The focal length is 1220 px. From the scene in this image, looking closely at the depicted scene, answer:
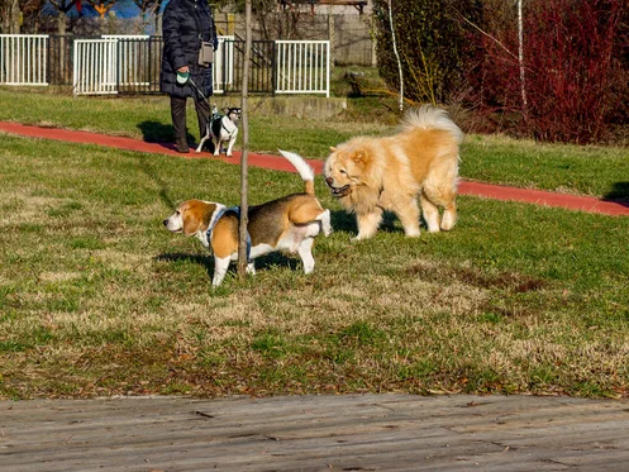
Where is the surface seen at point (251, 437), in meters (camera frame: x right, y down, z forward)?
(-0.31, 1.00, 6.05)

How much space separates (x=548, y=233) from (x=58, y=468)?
28.4 feet

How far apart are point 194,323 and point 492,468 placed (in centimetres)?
379

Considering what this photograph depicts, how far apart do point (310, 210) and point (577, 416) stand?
381cm

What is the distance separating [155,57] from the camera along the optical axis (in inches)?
1186

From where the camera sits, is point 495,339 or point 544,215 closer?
point 495,339

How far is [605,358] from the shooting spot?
25.8ft

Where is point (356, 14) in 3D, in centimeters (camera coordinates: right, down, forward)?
(173, -920, 5065)

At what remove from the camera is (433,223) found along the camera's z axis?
13.4m

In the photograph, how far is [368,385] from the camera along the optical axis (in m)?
7.33

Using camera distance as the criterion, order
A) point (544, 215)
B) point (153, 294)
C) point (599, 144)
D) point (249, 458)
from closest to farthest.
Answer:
1. point (249, 458)
2. point (153, 294)
3. point (544, 215)
4. point (599, 144)

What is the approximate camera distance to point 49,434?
20.0 ft

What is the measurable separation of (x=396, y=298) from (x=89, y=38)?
75.5 ft

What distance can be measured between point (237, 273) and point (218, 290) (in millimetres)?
337

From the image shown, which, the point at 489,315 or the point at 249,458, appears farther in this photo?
the point at 489,315

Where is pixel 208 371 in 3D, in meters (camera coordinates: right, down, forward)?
(-0.67, 0.85, 7.67)

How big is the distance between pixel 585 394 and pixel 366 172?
5381mm

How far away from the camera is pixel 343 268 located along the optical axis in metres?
10.9

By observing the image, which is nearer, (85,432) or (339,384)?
(85,432)

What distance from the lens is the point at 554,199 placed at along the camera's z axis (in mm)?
16521

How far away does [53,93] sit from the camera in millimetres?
32457

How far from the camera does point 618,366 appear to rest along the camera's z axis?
25.3 ft

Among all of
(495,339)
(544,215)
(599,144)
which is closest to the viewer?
(495,339)
